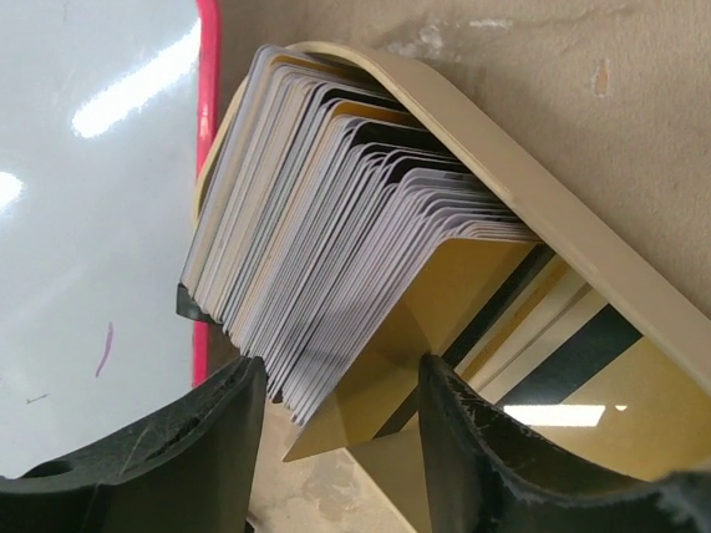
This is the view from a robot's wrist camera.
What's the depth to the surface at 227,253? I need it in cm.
around 15.9 centimeters
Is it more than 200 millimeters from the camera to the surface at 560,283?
no
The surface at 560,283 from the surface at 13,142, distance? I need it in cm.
around 17.9 centimeters
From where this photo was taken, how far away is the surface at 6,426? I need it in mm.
around 234 millimeters
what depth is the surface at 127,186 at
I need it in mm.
around 186 millimeters
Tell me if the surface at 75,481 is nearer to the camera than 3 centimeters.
no
